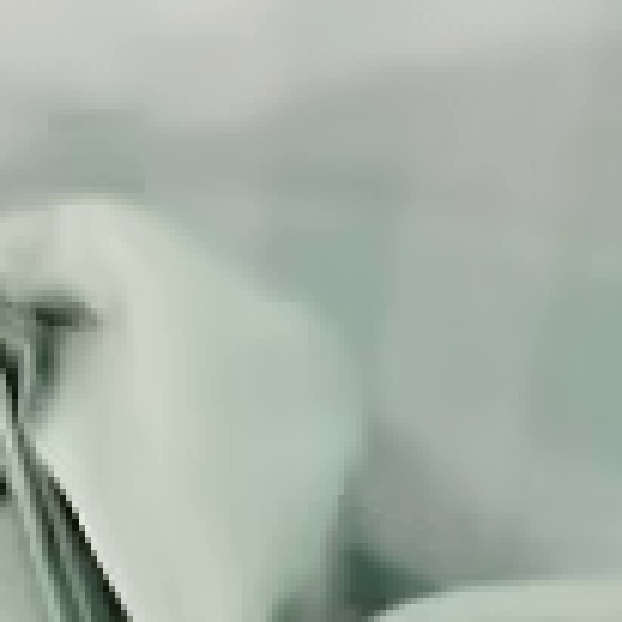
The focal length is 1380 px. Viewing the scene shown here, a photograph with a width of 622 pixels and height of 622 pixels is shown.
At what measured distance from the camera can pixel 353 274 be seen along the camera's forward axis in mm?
330

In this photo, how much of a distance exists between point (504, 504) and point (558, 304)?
4.7 cm

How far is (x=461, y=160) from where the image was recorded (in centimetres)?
30.3

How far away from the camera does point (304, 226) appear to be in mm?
338

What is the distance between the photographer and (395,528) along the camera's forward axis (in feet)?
1.071

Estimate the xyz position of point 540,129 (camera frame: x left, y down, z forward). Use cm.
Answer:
(-4.6, -3.6, 28.9)

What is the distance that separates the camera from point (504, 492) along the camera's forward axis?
0.308 m

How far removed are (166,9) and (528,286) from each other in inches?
4.76

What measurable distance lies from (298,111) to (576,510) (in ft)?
0.368

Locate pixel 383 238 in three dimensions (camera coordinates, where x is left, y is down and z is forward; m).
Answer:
(-0.017, -0.016, 0.323)

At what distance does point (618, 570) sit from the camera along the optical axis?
0.291 meters

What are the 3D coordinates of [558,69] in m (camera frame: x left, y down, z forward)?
(-0.049, -0.047, 0.283)

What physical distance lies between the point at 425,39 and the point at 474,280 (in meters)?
0.052

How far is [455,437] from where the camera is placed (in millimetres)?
315

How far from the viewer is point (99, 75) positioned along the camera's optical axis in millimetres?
376

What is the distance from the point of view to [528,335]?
0.300 metres

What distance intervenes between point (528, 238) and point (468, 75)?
36 millimetres
